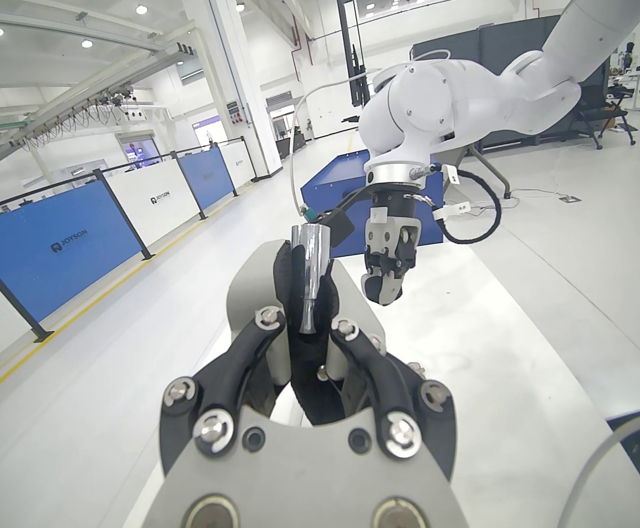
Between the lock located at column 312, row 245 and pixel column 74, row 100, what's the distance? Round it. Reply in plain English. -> Around 735cm, point to point.
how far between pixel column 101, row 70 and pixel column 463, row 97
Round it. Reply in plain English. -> 712cm
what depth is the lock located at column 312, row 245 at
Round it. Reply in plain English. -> About 12cm.
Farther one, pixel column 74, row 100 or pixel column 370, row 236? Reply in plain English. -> Pixel column 74, row 100 lies farther out.
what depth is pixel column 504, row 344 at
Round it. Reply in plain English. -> Its depth is about 40cm.
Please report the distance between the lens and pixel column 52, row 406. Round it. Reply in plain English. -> Close to 128cm.
